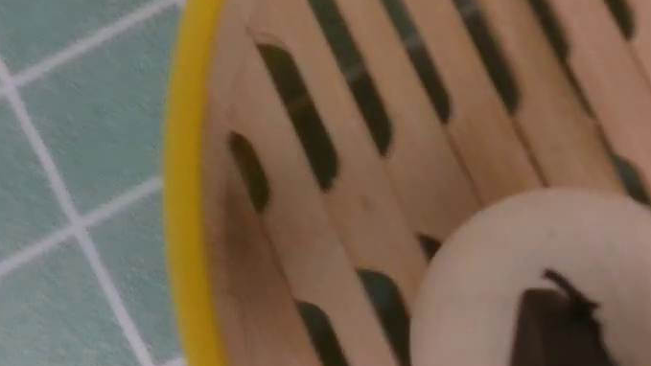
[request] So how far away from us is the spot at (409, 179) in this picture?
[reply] roughly 7.1 inches
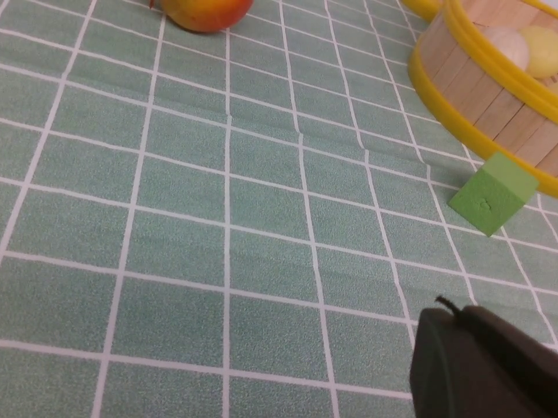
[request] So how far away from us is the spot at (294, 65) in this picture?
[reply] roughly 15.7 inches
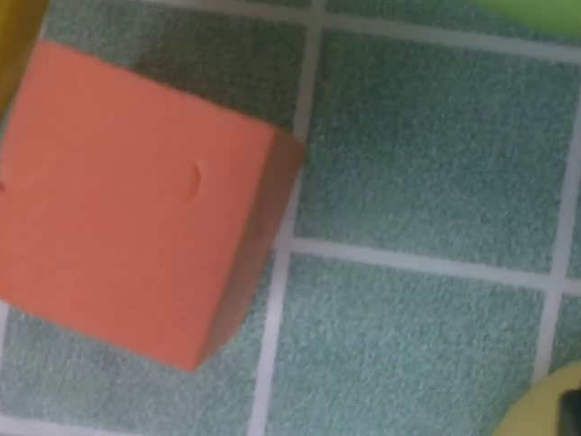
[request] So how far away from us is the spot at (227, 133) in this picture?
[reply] roughly 4.3 inches
